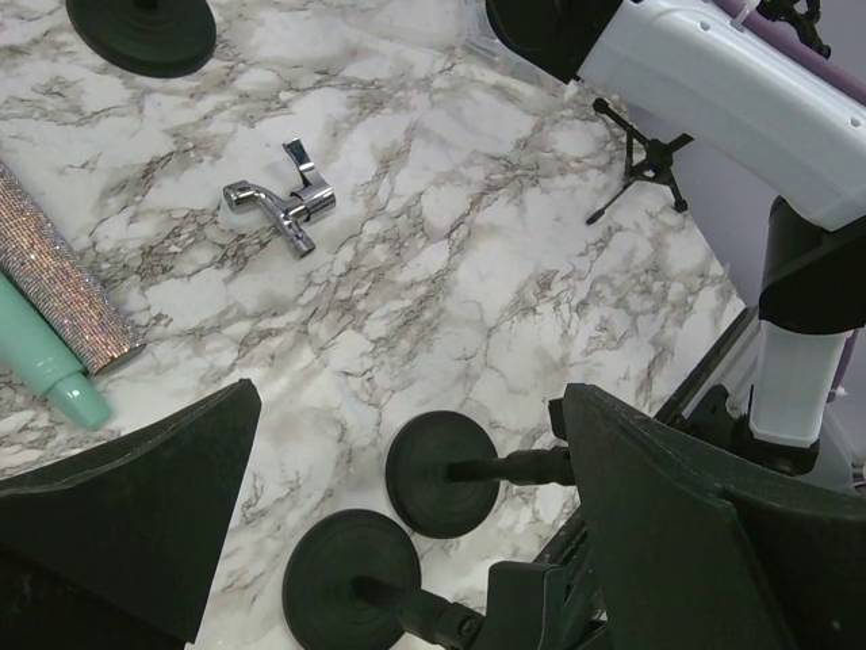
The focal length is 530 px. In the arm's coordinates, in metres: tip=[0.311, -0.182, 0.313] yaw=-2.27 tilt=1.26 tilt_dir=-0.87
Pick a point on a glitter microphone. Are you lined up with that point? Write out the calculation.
Glitter microphone: at (37, 257)
Where the gripper would land if lowered vertically: (243, 475)
Offset right in the image ≈ -0.148 m
Offset up in the image ≈ 0.128 m
Image right, in the arm's axes = (cos(yaw), sin(yaw)) = (cos(-2.27), sin(-2.27)) = (-0.644, -0.765)
Image up, in the arm's axes = (-sin(yaw), cos(yaw)) = (0.765, -0.644)
Move = offset right * image right + offset up * image up = -0.148 * (-0.644, -0.765) + 0.128 * (0.765, -0.644) = (0.193, 0.031) m
New position = tip + move = (0.311, -0.182) + (0.193, 0.031) = (0.504, -0.151) m
Distance to move = sqrt(0.193^2 + 0.031^2) = 0.195 m
Lined up (within 0.02 m)? 0.195 >= 0.02, so no
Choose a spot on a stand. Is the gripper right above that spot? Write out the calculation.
Stand: at (149, 37)
Where the gripper would land if lowered vertically: (243, 475)
Offset right in the image ≈ -0.117 m
Offset up in the image ≈ 0.342 m
Image right, in the arm's axes = (cos(yaw), sin(yaw)) = (cos(-2.27), sin(-2.27)) = (-0.644, -0.765)
Image up, in the arm's axes = (-sin(yaw), cos(yaw)) = (0.765, -0.644)
Move = offset right * image right + offset up * image up = -0.117 * (-0.644, -0.765) + 0.342 * (0.765, -0.644) = (0.337, -0.131) m
New position = tip + move = (0.311, -0.182) + (0.337, -0.131) = (0.648, -0.313) m
Distance to move = sqrt(0.337^2 + (-0.131)^2) = 0.362 m
Lined up (within 0.02 m)? 0.362 >= 0.02, so no
